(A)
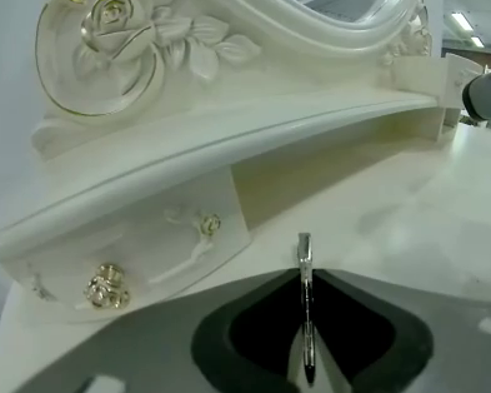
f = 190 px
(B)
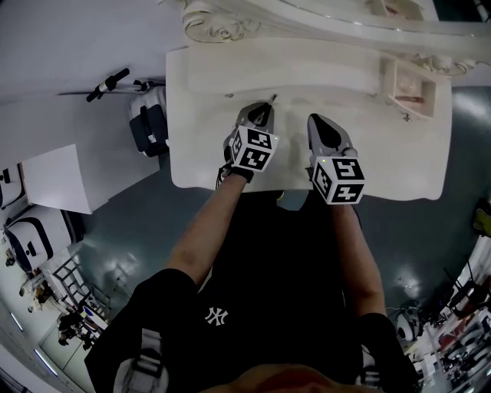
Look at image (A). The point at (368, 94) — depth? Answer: The distance between the lens and the point at (368, 94) is 0.181 m.
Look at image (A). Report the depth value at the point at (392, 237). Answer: From the lens, the point at (392, 237) is about 0.116 m away.
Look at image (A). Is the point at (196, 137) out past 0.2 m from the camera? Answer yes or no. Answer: no
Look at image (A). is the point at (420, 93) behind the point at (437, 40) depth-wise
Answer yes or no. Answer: no
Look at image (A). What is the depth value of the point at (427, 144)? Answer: The distance between the lens and the point at (427, 144) is 0.219 m.
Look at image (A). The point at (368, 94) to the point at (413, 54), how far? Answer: The point at (368, 94) and the point at (413, 54) sit about 0.229 m from each other.
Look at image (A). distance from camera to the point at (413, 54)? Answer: Measured from the camera, the point at (413, 54) is 0.209 m away.
